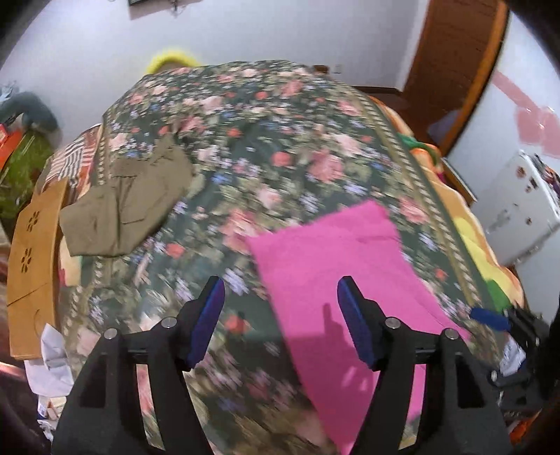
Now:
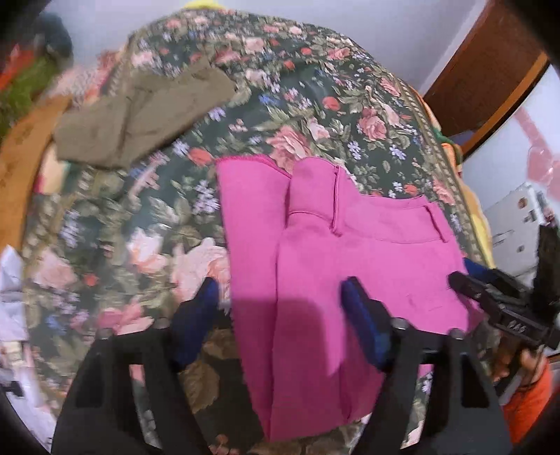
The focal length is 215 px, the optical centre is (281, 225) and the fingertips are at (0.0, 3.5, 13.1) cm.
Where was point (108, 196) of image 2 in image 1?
[119, 281]
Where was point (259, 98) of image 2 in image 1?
[212, 179]
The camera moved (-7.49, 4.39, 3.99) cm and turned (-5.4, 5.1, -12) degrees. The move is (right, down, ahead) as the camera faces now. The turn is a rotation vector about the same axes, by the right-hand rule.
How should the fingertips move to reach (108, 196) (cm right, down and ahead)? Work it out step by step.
Same point in image 1: (119, 281)
Lens distortion: too large to triangulate
Depth ~ 20.8 cm
Right of the camera ~ -22.1 cm
Down from the camera ~ -3.7 cm
From the fingertips = (right, down, depth) - fingertips = (-22.1, -3.7, 20.8) - (0.0, 3.5, 13.1) = (-22.1, -7.2, 7.7) cm
Is that point where the fingertips would close? no
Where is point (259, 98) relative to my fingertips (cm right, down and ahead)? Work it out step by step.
Same point in image 1: (212, 179)
Lens distortion: large, but it has little effect on this depth
Corrected for the turn = (212, 179) rotated by (5.4, -5.1, 12) degrees = (202, 139)
Shift in x = 202 - 259 = -57 px
Pixels from centre = 202 - 281 = -79 px
Depth = (focal length * move right - pixels from centre * move ahead) / shift = (215 * (-7.49) - (-79) * 3.99) / (-57) = (-1610.35 - (-315.21)) / (-57) = -1295.14 / (-57) = 22.7 cm
Right of the camera ~ -2.6 cm
Down from the camera ~ -15.3 cm
From the fingertips = (right, down, depth) - fingertips = (-2.6, -15.3, 22.7) - (0.0, 3.5, 13.1) = (-2.6, -18.8, 9.6) cm
Is that point where the fingertips would close? no
